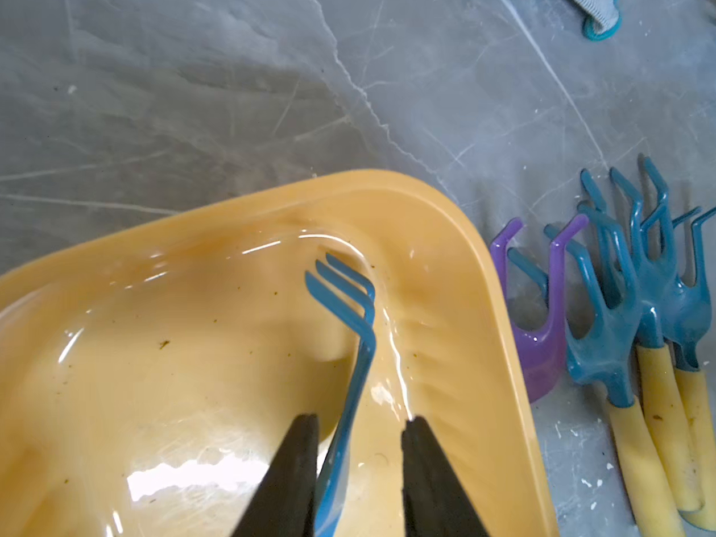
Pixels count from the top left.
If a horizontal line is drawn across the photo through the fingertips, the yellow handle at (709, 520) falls below it.
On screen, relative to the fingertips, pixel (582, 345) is higher.
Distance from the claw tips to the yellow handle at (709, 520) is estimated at 13.0 inches.
